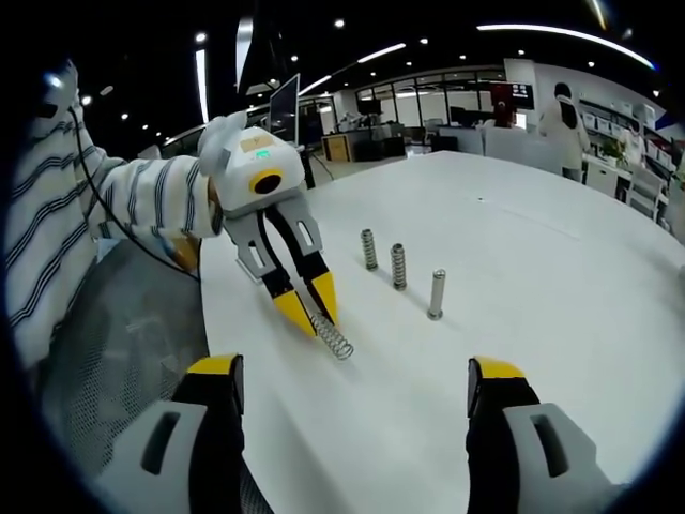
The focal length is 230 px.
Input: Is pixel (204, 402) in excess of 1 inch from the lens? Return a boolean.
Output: true
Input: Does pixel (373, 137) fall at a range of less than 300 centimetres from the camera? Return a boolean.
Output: false
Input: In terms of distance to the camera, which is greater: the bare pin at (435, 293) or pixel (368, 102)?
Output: It's pixel (368, 102).
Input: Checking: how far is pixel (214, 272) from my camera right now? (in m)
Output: Estimated at 0.39 metres.
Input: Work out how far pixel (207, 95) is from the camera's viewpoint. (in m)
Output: The camera is 3.37 metres from pixel (207, 95).
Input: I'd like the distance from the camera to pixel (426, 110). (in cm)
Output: 456 centimetres or so.
